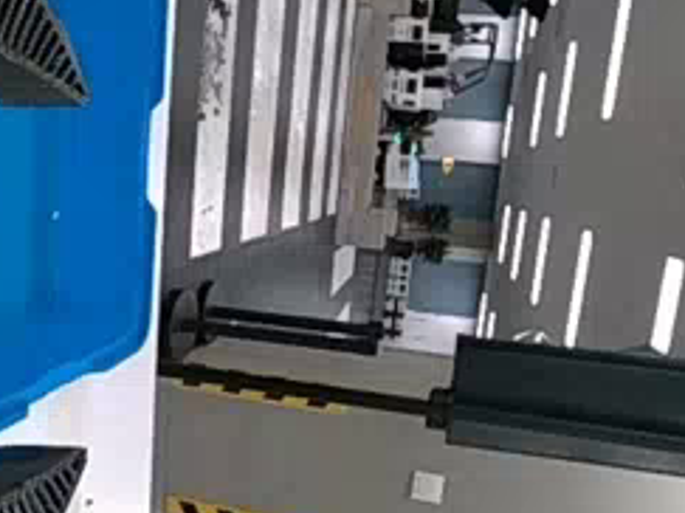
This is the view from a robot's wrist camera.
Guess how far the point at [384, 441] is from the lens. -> 2.55m
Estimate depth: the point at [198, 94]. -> 2.65m
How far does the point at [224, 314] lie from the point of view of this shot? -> 2.96m
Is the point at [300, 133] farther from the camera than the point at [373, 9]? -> No
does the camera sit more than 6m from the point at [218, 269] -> No
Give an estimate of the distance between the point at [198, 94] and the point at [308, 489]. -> 1.79m
